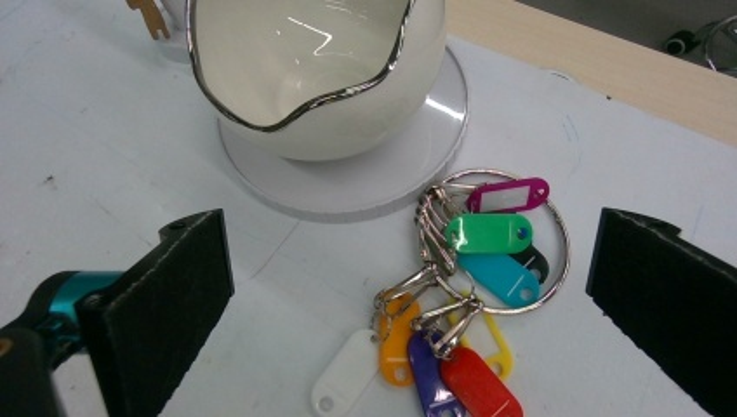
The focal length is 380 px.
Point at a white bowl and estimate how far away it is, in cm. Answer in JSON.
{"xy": [315, 68], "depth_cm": 25.3}
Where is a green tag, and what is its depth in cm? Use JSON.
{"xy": [480, 233], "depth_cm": 20.3}
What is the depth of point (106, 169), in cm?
25.5
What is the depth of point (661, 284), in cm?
7.4
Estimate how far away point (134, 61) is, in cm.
29.4
